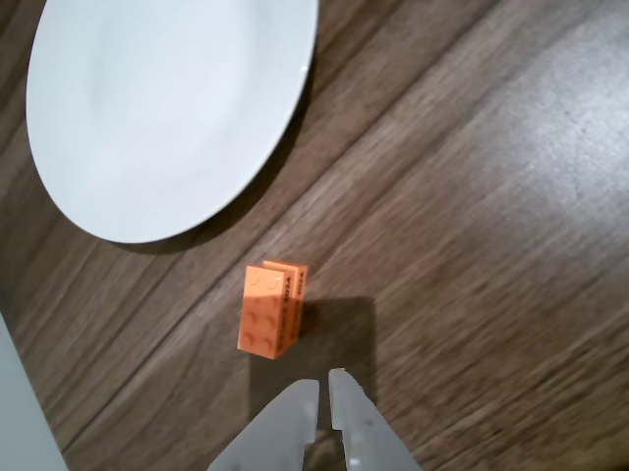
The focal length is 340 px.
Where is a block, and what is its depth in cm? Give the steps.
Pixel: (269, 310)
Endpoints: (266, 357), (277, 262)
Size in the image = sqrt((277 - 266)^2 + (357 - 262)^2) = 96 px
Physical size: about 4.0 cm
Distance = focal length * physical size / size in the image = 340 * 4.0 / 96 = 14.2 cm
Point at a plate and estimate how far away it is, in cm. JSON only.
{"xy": [166, 108], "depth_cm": 18.8}
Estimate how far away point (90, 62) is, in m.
0.214
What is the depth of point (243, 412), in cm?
16.8
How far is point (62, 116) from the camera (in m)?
0.215
